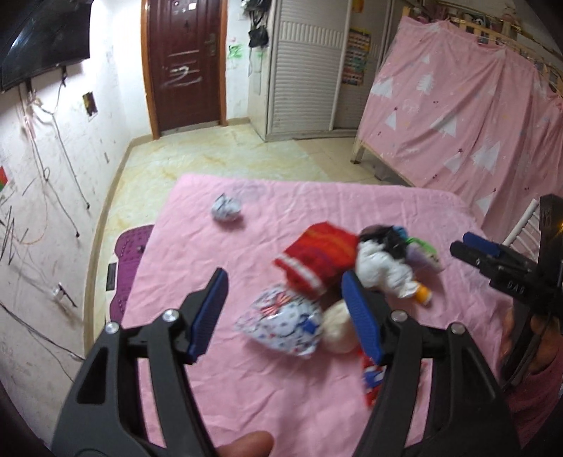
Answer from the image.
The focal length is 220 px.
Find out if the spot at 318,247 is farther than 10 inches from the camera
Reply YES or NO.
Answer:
NO.
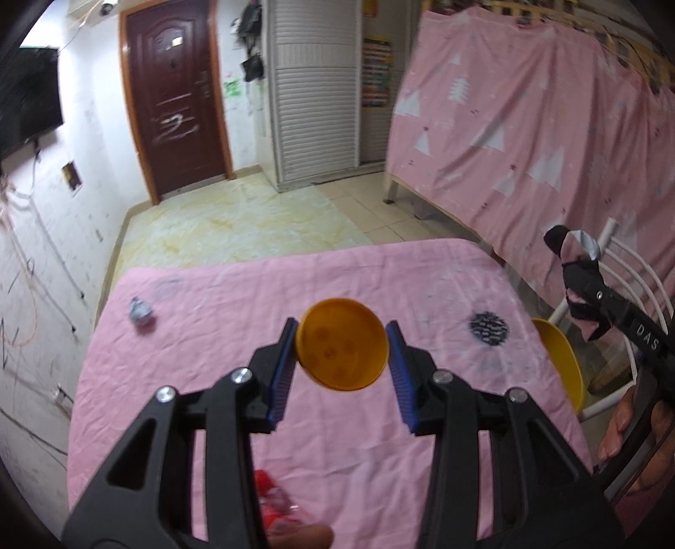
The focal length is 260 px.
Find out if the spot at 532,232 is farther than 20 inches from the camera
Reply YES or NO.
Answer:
YES.
